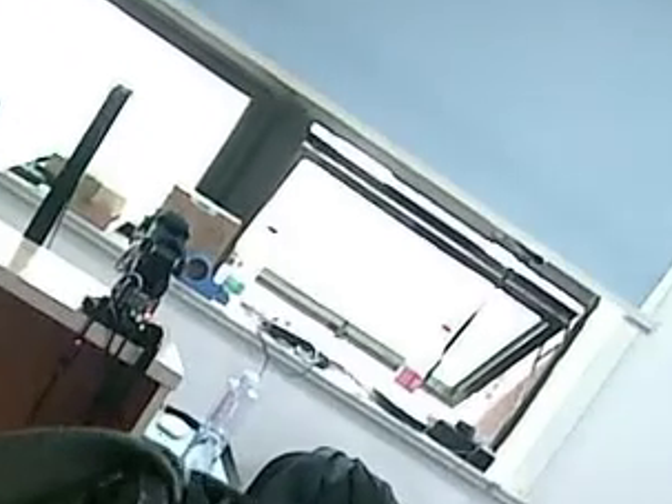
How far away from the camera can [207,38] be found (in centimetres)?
276.1

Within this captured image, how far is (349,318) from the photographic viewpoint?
297.2 cm

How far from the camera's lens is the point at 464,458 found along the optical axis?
2998 mm

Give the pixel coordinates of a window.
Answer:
(165,145)

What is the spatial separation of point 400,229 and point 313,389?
1.737 ft

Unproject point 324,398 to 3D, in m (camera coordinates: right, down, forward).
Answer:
(-0.031, 0.429, 2.924)

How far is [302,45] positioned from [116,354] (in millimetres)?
1211

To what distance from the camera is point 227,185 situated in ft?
9.453

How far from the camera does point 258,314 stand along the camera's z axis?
2948 millimetres

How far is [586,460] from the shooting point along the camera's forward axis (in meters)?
2.977

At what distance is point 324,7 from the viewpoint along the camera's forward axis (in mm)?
2688

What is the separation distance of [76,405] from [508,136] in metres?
1.455

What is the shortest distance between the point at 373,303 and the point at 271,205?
41.7cm

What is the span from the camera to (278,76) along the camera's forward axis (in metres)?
2.710

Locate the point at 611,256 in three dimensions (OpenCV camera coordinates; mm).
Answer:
(744, 17, 2841)
